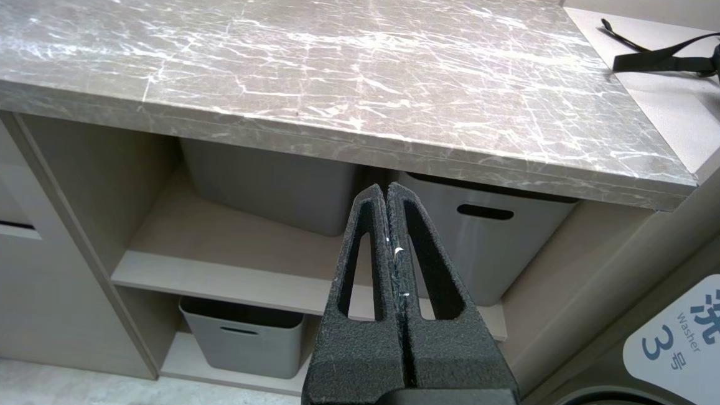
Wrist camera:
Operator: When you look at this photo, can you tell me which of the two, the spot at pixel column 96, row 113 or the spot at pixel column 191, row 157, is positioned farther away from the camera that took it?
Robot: The spot at pixel column 191, row 157
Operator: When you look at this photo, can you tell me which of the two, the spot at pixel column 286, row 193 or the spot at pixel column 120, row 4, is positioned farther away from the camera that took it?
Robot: The spot at pixel column 286, row 193
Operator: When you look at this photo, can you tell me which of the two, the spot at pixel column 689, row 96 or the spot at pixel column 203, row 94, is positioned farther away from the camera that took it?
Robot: The spot at pixel column 689, row 96
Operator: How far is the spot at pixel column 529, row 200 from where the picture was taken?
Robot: 20.1 inches
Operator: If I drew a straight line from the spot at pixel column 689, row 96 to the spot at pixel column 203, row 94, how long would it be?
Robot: 22.4 inches
